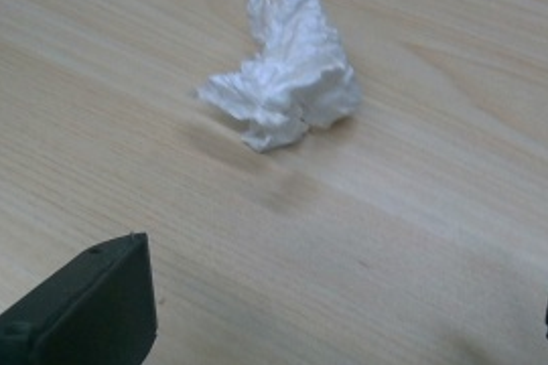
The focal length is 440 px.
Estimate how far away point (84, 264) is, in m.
0.071
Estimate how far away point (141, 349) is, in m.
0.080
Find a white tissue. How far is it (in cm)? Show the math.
Pixel: (293, 90)
Opposite edges: (206, 101), (333, 30)
Apparent size = √((333 − 206)² + (101 − 30)²) = 145 px
Real size ≈ 4.4 cm
Distance = focal length × real size / apparent size = 440 × 4.4 / 145 = 13.4 cm
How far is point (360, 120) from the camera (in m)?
0.147
